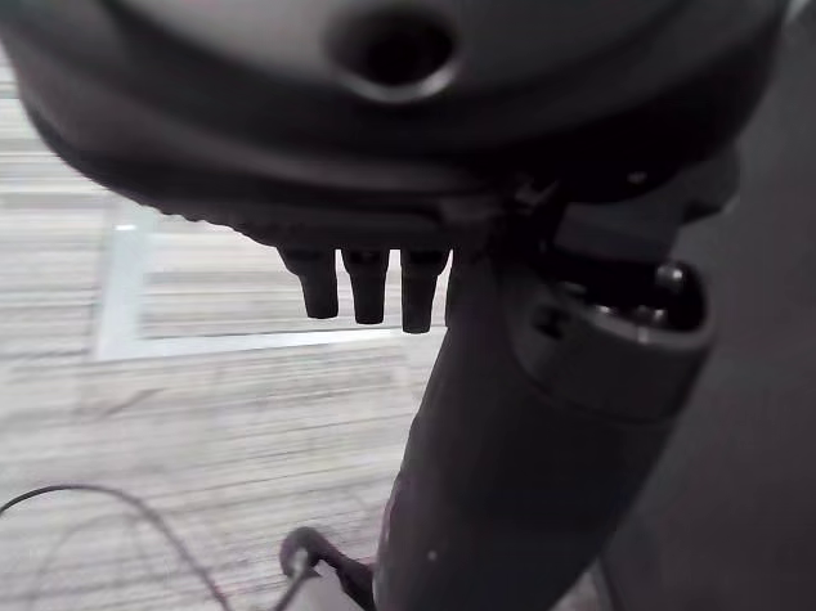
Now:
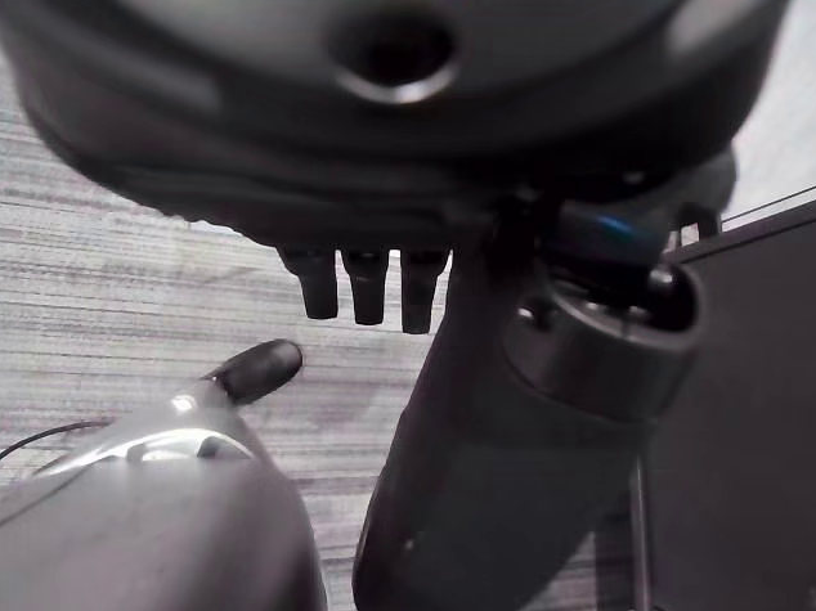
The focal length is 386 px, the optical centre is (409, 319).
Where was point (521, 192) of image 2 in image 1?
on the gripper
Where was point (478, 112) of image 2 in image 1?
on the gripper
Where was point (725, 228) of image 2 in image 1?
out of view
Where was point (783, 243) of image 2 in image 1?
out of view
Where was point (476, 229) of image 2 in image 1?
on the gripper
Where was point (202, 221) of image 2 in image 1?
moved
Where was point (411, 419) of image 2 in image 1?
on the gripper
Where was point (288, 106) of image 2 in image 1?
on the gripper
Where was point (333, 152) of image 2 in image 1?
on the gripper
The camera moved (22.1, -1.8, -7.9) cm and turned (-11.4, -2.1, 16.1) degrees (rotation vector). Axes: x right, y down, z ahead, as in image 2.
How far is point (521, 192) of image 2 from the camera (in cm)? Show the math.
Match in image 1: it moves with the camera, so can't triangulate
Estimated depth: about 5.7 cm
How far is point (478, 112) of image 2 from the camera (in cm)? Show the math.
Match in image 1: it moves with the camera, so can't triangulate
Estimated depth: about 4.7 cm
